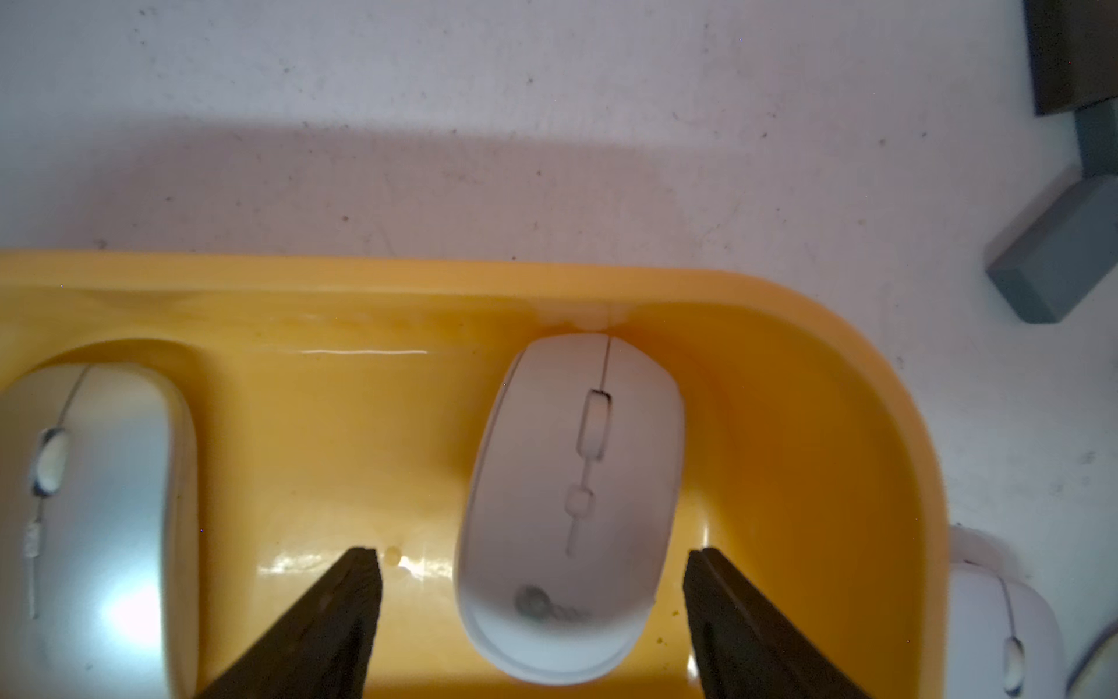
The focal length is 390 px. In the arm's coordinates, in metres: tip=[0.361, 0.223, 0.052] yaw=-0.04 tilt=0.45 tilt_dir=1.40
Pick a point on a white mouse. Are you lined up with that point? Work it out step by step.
White mouse: pixel (575, 483)
Where the gripper would land: (546, 572)
Offset right in the picture ≈ 0.006 m
Offset up in the picture ≈ 0.022 m
Picture right, in the arm's axes = (cos(yaw), sin(yaw)) = (cos(-0.04), sin(-0.04)) = (0.999, -0.040)
Picture up, in the arm's axes = (-sin(yaw), cos(yaw)) = (0.040, 0.999)
Move = offset right × picture right + offset up × picture up = 0.006 × (0.999, -0.040) + 0.022 × (0.040, 0.999) = (0.007, 0.022) m
New position = tip + move = (0.361, 0.223) + (0.007, 0.022) = (0.368, 0.245) m
Length of the move = √(0.007² + 0.022²) = 0.023 m
Lined up (within 0.02 m)? 0.023 ≥ 0.02, so no
